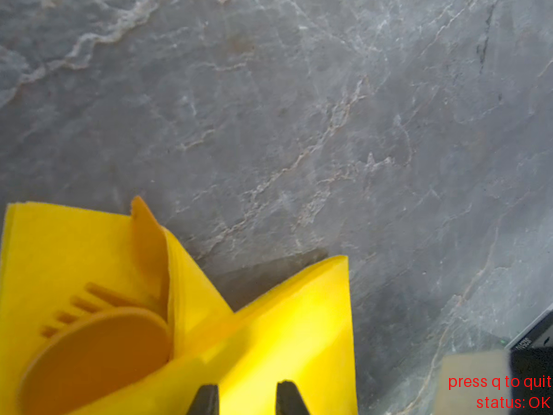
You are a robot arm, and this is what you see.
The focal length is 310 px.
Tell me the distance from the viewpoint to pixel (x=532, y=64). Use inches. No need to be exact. Approximately 10 in.
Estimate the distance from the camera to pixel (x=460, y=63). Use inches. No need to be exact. Approximately 8 in.
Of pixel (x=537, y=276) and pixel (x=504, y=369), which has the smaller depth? Pixel (x=504, y=369).
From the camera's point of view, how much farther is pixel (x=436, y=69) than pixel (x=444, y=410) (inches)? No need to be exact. Approximately 3 in.
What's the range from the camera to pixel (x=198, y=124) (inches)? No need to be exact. Approximately 4 in.
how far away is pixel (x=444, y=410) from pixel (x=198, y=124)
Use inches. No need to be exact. Approximately 4 in.
